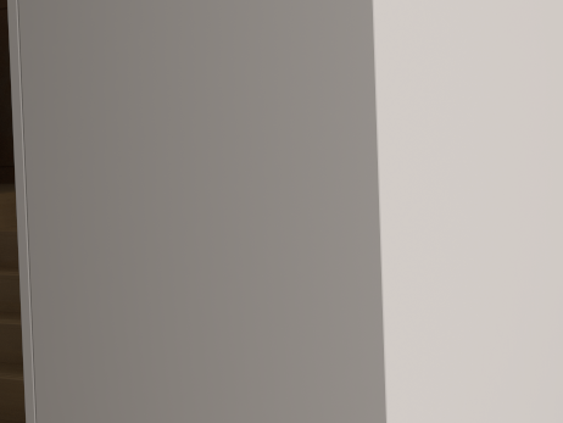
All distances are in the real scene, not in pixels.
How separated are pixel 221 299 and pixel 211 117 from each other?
0.27 meters

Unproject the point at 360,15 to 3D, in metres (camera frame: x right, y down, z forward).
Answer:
(0.11, -0.26, 1.47)

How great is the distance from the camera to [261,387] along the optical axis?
157cm

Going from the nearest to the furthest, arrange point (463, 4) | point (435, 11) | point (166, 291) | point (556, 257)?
point (166, 291)
point (435, 11)
point (463, 4)
point (556, 257)

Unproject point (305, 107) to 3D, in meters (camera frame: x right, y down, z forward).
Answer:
(0.03, -0.14, 1.51)

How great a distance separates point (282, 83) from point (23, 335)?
601 mm

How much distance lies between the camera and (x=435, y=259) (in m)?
1.76

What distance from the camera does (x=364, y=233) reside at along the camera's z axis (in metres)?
1.50

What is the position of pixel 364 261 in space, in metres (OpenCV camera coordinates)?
(0.11, 0.07, 1.50)

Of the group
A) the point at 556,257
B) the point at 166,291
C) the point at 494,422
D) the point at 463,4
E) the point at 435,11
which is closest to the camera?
the point at 166,291

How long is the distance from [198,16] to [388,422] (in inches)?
24.7

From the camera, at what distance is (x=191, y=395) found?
1618mm

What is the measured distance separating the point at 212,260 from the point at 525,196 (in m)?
1.13

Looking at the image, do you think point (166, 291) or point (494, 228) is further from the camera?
point (494, 228)

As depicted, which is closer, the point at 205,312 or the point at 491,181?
the point at 205,312

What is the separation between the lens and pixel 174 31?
62.0 inches

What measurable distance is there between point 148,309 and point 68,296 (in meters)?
0.14

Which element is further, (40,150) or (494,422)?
(494,422)

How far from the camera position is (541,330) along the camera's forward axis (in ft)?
8.80

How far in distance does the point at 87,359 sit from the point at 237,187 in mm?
379

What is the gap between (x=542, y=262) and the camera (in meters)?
2.71

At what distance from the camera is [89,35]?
163 centimetres

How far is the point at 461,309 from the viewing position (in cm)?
192
